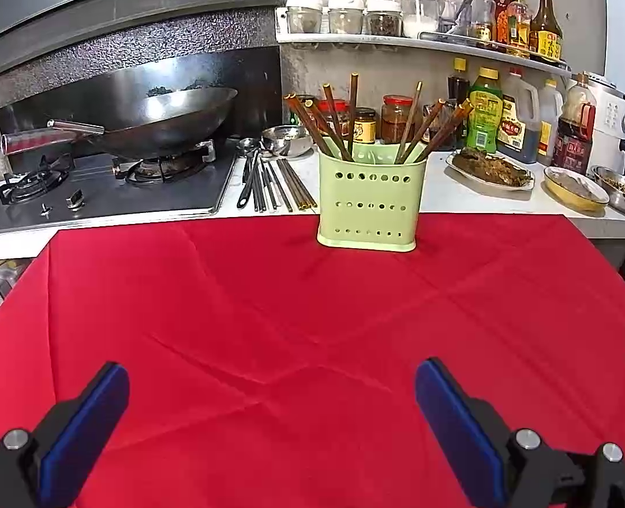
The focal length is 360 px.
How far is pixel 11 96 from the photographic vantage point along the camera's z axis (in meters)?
0.727

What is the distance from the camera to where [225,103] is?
0.639m

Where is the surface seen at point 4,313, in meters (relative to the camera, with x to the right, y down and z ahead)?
(-0.432, 0.082, 0.359)

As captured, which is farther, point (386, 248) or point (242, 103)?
point (242, 103)

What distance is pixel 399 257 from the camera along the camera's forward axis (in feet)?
1.574

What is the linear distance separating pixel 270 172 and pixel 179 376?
514mm

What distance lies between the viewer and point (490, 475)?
6.2 centimetres

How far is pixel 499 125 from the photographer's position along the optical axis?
85.9 centimetres

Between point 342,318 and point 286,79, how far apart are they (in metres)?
0.695

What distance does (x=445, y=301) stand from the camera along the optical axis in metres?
0.406

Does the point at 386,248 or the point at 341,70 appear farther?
the point at 341,70

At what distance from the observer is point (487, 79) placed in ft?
2.595

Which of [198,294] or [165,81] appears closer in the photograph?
[198,294]

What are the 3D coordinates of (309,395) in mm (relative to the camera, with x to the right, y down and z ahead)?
(-1, 127, 304)

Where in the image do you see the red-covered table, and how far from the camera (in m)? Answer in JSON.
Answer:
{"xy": [301, 340], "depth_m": 0.357}

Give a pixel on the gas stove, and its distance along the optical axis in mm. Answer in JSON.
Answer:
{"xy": [99, 196], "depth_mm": 641}

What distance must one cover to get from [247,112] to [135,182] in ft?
1.185

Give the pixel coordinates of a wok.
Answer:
[163, 115]

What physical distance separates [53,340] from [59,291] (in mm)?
102

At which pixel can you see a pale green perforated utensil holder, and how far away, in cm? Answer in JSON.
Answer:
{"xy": [369, 205], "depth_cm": 46.2}

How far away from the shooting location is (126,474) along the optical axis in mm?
222
